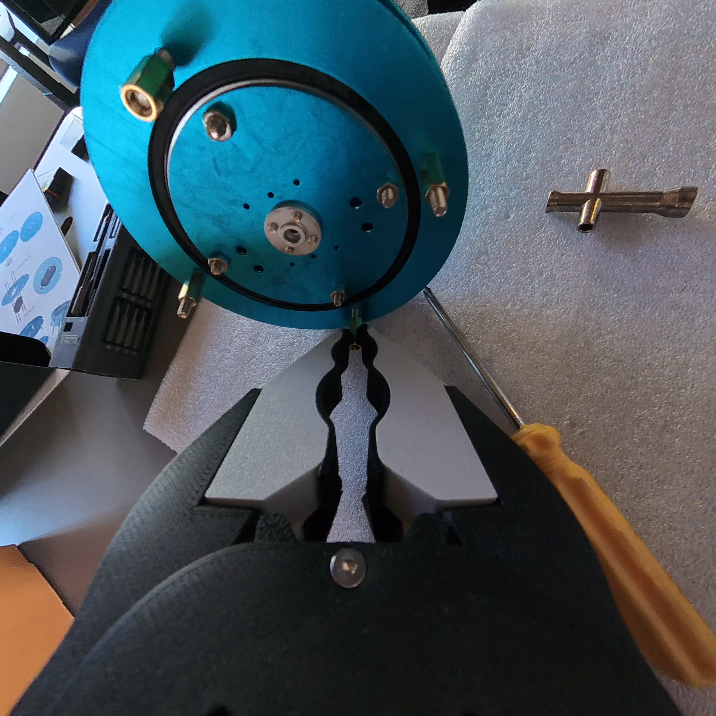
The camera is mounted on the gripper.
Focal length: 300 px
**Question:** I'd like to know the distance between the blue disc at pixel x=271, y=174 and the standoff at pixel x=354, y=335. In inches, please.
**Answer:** 2.6 inches

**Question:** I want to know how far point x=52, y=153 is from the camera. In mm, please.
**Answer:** 394 millimetres

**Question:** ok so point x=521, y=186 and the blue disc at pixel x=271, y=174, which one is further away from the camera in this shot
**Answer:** point x=521, y=186

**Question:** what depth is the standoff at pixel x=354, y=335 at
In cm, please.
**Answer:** 13.2 centimetres

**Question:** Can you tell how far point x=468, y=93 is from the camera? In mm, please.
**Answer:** 165 millimetres

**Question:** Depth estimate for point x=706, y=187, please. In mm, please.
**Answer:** 114 millimetres

